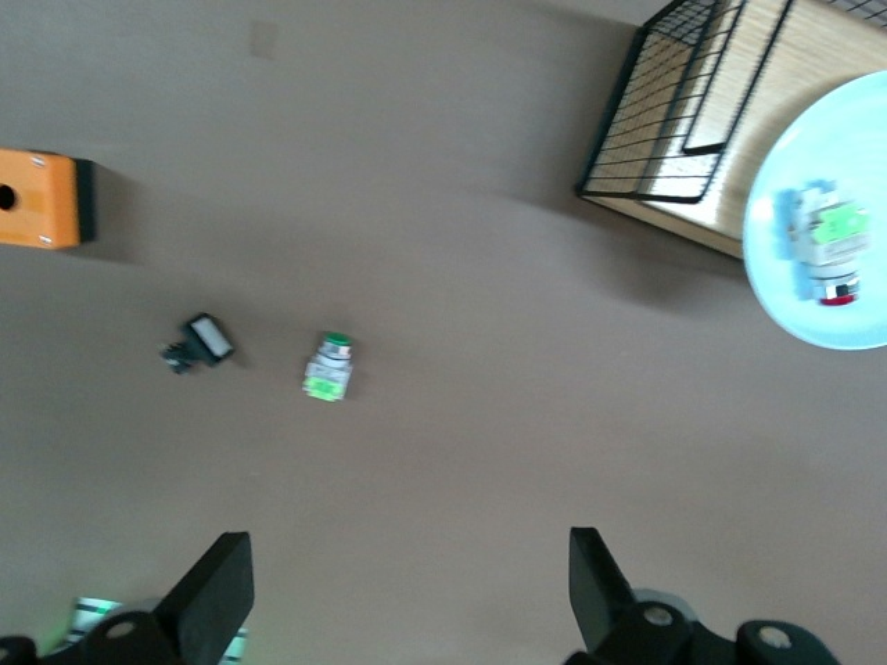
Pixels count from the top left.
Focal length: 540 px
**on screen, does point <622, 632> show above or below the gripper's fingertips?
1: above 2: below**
2: below

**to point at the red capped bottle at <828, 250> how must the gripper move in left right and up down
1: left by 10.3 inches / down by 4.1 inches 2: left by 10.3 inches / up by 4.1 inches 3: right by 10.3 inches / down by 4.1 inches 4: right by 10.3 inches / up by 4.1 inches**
4: right by 10.3 inches / up by 4.1 inches

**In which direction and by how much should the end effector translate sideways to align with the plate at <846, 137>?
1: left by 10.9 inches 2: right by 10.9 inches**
2: right by 10.9 inches

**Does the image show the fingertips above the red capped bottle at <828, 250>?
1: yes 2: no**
2: no

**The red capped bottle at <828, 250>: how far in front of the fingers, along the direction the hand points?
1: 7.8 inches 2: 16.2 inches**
1: 7.8 inches

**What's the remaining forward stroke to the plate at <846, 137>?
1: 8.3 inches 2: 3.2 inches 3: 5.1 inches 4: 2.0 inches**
1: 8.3 inches

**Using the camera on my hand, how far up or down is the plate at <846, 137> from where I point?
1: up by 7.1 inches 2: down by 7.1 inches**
1: up by 7.1 inches

